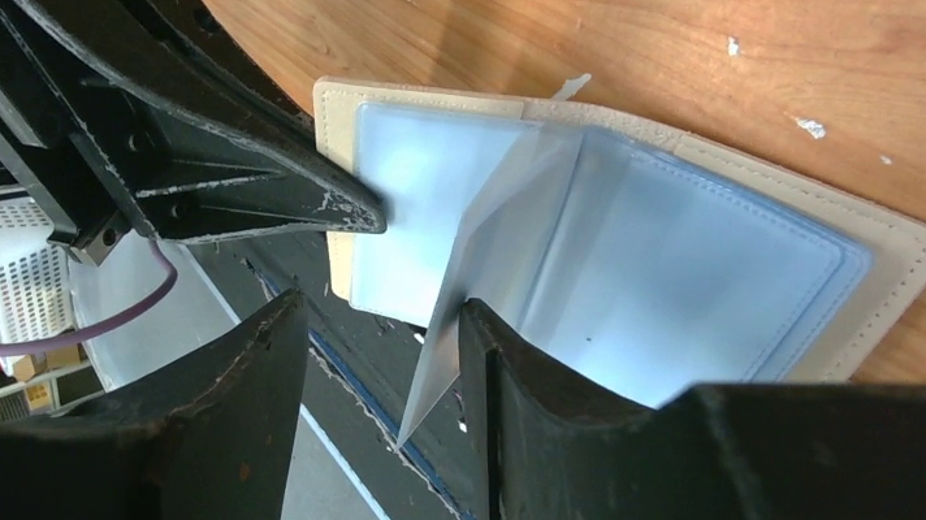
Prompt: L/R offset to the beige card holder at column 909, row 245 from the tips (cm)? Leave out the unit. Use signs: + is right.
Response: 11.5

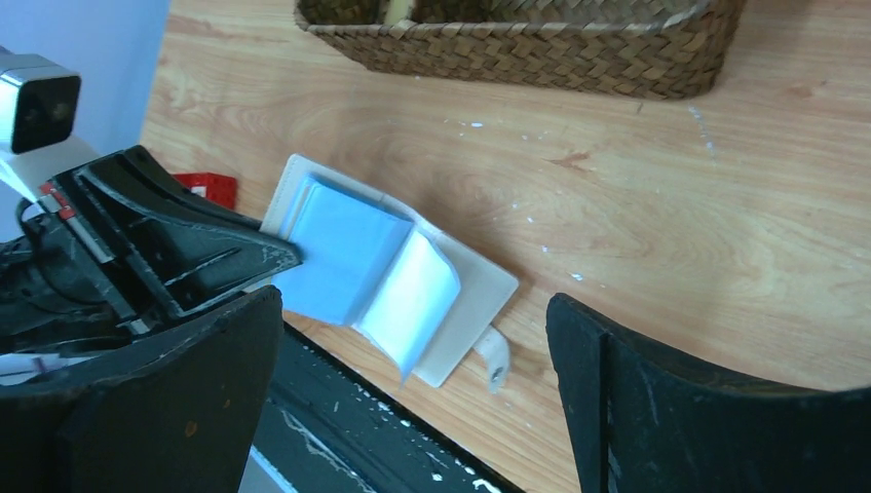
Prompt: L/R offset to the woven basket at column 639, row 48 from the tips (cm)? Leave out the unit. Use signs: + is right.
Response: 9.7

